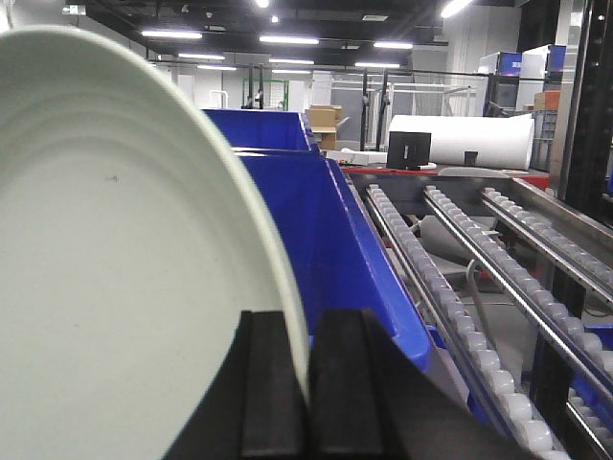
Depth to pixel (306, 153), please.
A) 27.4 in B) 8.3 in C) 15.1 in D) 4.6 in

A)

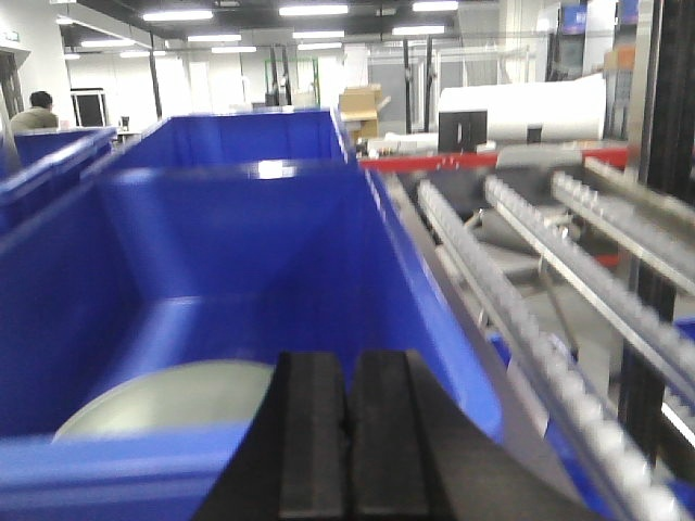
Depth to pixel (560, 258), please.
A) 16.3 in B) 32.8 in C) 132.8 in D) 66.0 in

B)

